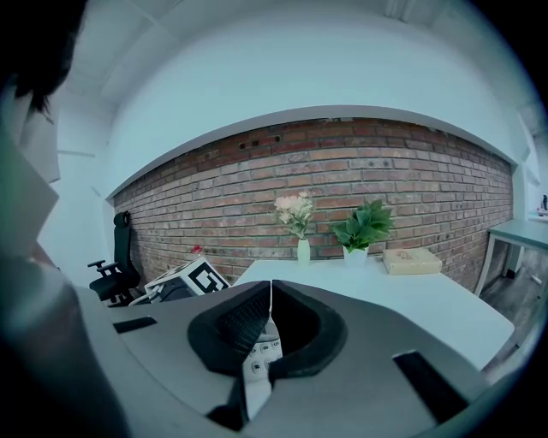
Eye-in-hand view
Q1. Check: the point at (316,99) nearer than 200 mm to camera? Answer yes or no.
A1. No.

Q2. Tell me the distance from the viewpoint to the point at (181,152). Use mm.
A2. 673 mm.

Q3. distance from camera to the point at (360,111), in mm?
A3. 430 mm.

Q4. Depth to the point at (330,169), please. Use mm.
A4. 578 mm.

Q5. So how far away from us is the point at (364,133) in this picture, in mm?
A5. 520 mm.

